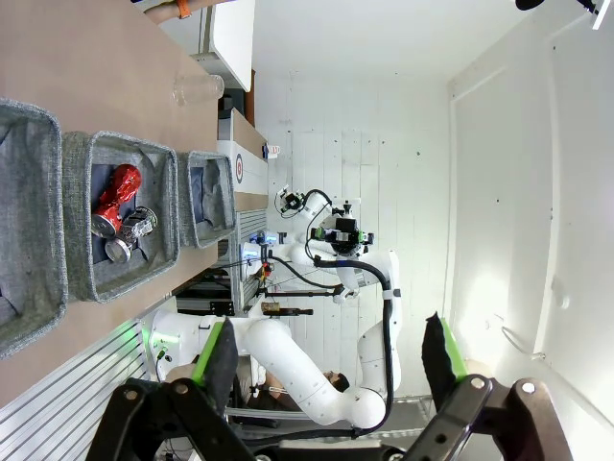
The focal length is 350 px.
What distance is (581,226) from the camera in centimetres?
162.0

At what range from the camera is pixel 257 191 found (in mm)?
2656

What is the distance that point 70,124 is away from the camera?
0.396 m

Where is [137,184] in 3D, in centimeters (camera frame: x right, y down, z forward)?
(-28.4, -8.5, 52.4)

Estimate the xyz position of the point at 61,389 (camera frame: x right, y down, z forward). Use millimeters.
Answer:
(-482, 298, 507)

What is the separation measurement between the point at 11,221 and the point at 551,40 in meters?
2.717

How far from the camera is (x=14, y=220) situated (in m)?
0.292

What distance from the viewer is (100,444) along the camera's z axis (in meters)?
0.071

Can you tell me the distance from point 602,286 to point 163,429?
2.138m

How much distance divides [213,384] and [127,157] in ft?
1.839

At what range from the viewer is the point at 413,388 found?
13.167ft

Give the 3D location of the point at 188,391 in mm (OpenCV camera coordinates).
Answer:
(-36, 47, 94)

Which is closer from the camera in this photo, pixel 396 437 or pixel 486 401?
pixel 486 401

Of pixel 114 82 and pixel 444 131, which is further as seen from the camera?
pixel 444 131

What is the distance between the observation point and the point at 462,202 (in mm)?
3398

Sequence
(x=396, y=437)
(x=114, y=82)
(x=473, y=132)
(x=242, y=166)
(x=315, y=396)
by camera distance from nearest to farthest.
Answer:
(x=114, y=82) < (x=315, y=396) < (x=242, y=166) < (x=473, y=132) < (x=396, y=437)

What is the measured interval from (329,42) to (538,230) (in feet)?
7.690

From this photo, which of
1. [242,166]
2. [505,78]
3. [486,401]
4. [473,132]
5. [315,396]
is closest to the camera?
[486,401]

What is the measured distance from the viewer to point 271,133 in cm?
361.5

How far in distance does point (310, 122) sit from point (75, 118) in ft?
11.055

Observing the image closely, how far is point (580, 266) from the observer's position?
1.618 meters

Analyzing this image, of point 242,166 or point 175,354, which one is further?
point 242,166

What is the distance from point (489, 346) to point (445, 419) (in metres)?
3.197
